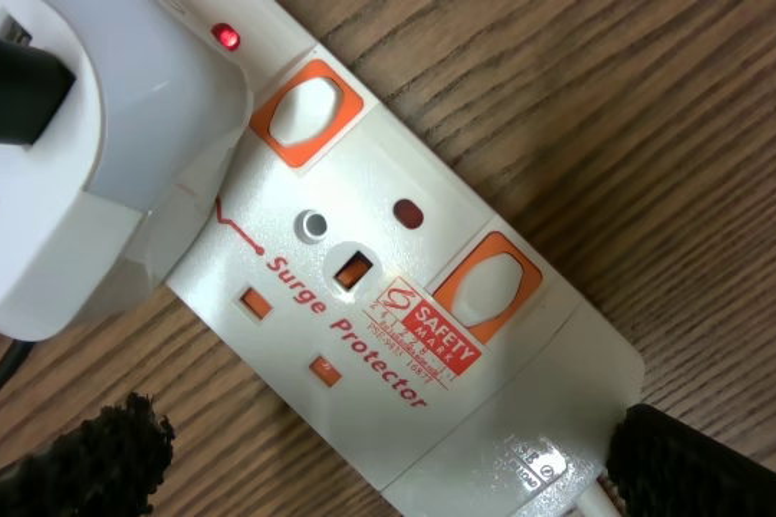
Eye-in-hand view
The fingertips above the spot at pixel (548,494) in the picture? Yes
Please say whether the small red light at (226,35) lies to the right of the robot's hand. No
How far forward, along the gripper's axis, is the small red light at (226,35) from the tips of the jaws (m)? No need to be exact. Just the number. 0.04
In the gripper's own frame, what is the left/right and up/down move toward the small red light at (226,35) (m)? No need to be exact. left by 0.04, then up by 0.07
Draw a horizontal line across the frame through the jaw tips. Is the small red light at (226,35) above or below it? Above
